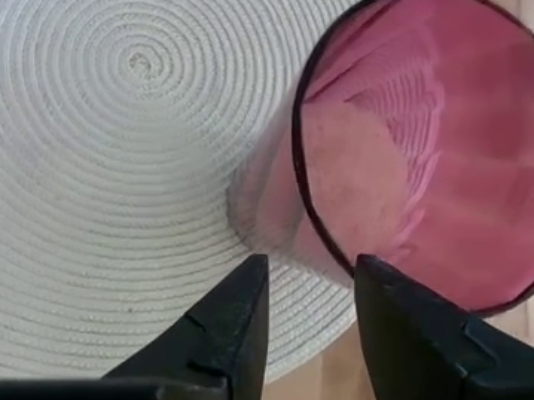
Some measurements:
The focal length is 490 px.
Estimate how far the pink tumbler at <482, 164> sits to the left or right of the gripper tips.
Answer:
0.061 m right
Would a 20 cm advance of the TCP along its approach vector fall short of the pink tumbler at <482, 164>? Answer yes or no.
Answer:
no
